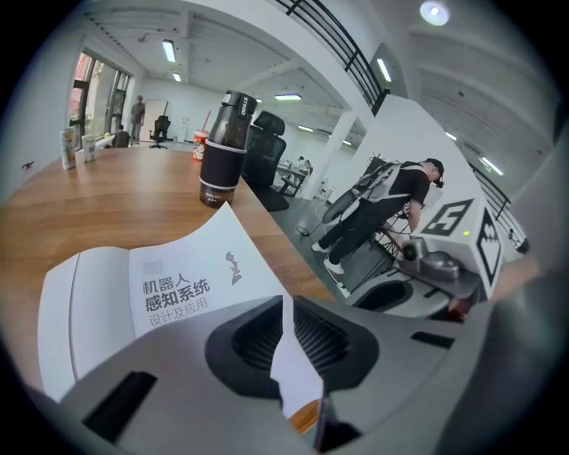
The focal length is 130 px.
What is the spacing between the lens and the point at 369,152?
9.003 feet

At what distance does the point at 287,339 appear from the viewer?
0.450 ft

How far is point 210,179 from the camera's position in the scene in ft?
0.826

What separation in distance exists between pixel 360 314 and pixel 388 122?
424.1 cm

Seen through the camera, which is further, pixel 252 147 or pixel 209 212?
pixel 252 147

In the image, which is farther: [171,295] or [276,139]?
[276,139]

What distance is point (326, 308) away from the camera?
3.10 inches

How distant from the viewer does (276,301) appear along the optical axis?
9.3cm

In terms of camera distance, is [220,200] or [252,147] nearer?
[220,200]

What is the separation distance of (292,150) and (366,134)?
2.969 m

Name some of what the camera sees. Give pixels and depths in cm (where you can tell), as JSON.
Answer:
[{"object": "dark tumbler", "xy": [226, 147], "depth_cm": 22.1}, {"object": "title page", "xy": [177, 289], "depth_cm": 12.9}, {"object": "bent-over person", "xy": [381, 209]}]

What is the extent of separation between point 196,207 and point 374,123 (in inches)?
167.79

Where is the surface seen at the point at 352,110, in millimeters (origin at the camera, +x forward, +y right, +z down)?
(2181, 1409, -2562)

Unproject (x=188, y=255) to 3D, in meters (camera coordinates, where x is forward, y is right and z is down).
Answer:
(0.169, -0.146, 0.040)

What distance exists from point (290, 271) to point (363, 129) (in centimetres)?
420.7

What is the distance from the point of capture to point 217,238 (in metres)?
0.218

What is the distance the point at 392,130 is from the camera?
2.264 meters

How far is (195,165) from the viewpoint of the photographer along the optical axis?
46.2 centimetres
